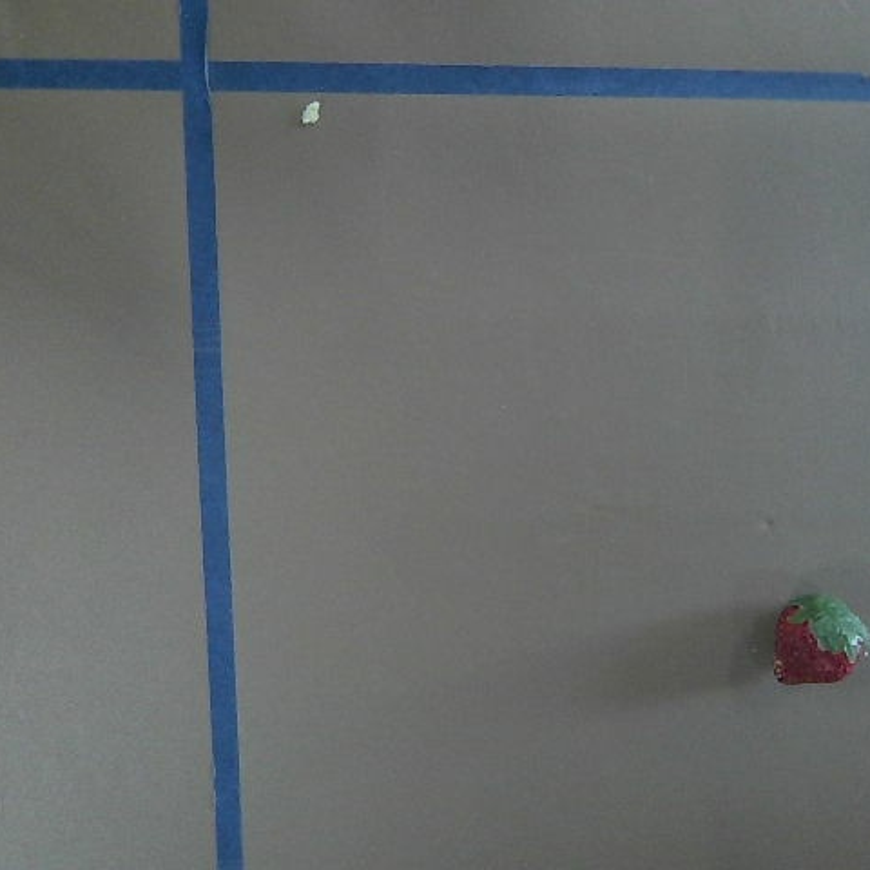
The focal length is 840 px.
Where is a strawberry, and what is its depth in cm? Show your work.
Location: (820, 638)
Edge pixels: (822, 595), (822, 682)
Size in the image = 682 - 595 = 87 px
Physical size ≈ 3.1 cm
Depth = focal length * physical size / size in the image = 840 * 3.1 / 87 = 29.9 cm
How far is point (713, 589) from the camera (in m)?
0.321
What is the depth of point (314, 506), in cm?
30.7
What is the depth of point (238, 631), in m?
0.312
